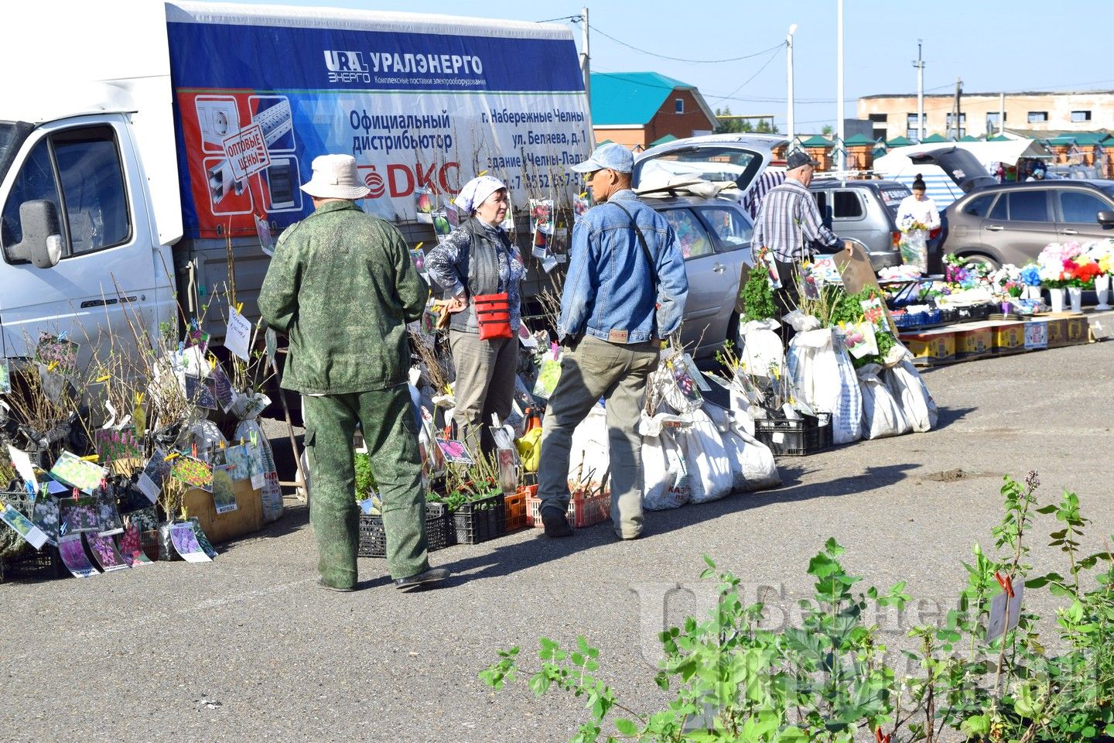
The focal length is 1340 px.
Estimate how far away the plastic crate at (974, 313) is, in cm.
1428.9
